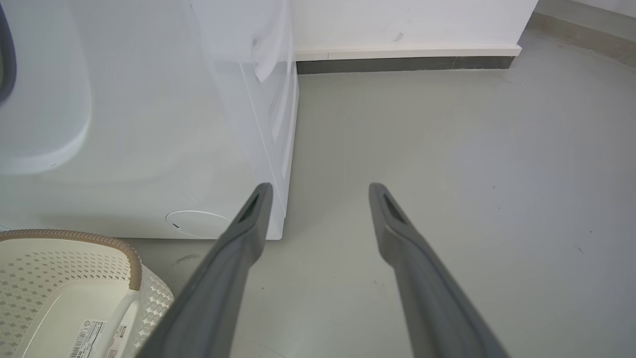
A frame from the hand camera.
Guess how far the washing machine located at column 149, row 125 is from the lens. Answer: 0.222 metres, roughly.
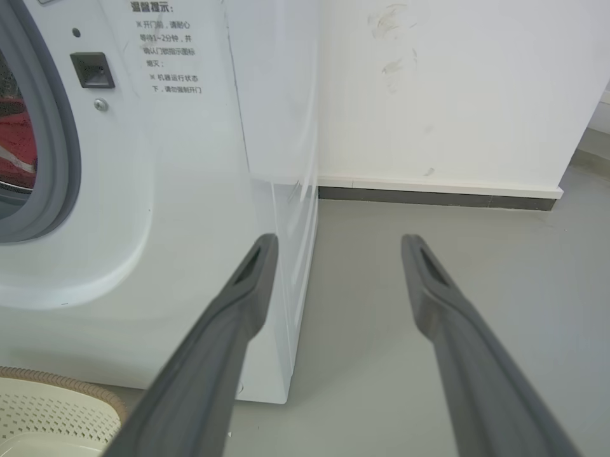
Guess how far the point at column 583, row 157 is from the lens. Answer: 1.034 metres, roughly.
